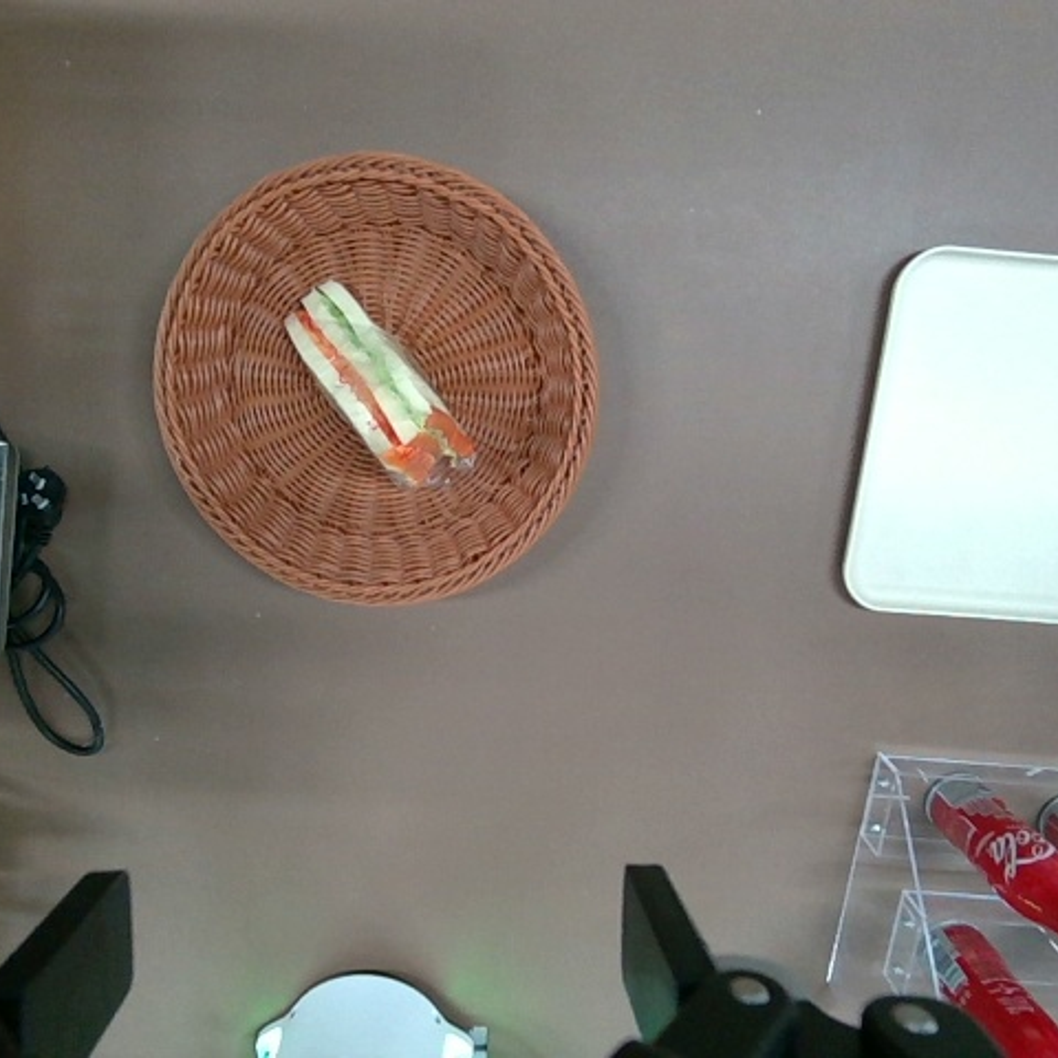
- Please provide the camera-relative position of the sandwich as an (x, y, z) triple in centimetres, using the convention x right, y up, z backward.
= [-7.3, 9.0, -51.3]
